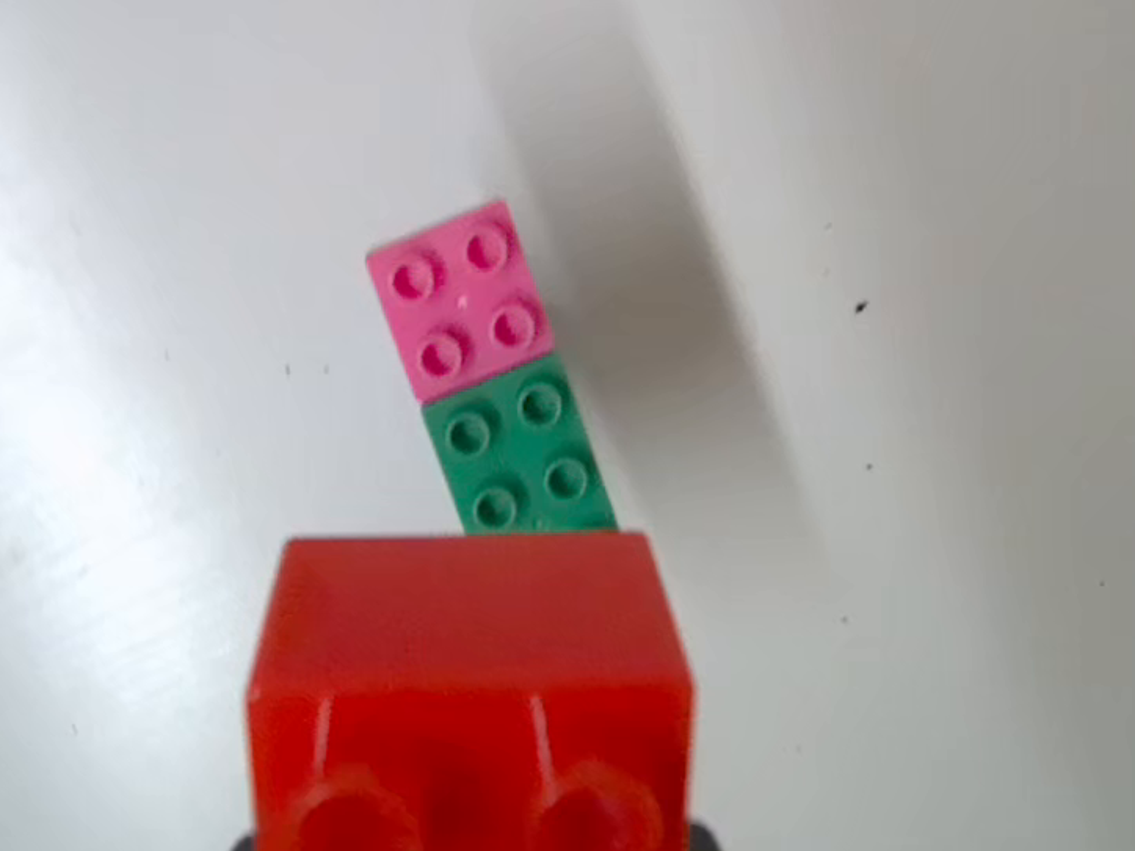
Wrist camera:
Input: Measuring distance in pixels from the image's bottom edge, which of the green brick at [507, 430] or the pink brick at [455, 279] is farther?
Output: The pink brick
Input: If you slide a card upward over the picture from the bottom, which of the green brick at [507, 430] or the pink brick at [455, 279] disappears sooner?
Output: The green brick
